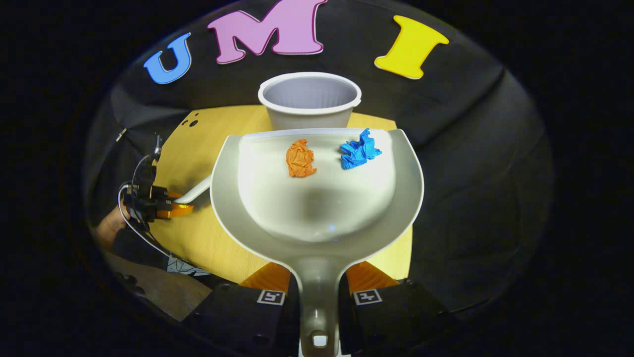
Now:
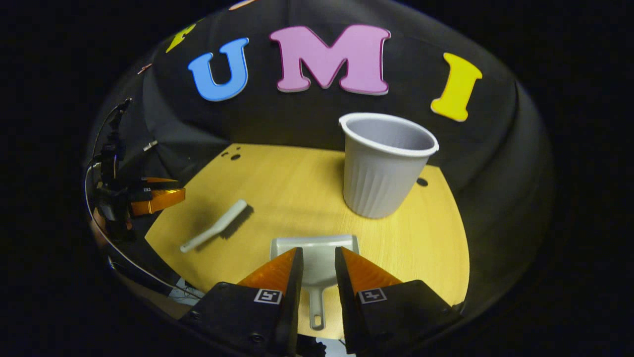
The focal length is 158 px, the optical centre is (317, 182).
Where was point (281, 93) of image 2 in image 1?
[221, 65]
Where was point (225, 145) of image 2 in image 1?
[185, 114]
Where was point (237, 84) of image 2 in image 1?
[183, 66]
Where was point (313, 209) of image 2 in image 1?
hidden
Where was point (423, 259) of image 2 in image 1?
hidden
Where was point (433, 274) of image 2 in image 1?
hidden
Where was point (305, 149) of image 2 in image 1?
[254, 107]
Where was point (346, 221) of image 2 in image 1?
hidden
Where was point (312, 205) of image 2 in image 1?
hidden
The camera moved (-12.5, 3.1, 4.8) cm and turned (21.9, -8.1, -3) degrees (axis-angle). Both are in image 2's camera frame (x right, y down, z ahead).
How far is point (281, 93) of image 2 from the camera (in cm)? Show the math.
Same point in image 1: (221, 65)
Lens distortion: too large to triangulate
Estimated depth ≈ 45.6 cm
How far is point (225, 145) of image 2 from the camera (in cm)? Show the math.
Same point in image 1: (185, 114)
Lens distortion: too large to triangulate
Estimated depth ≈ 73.8 cm
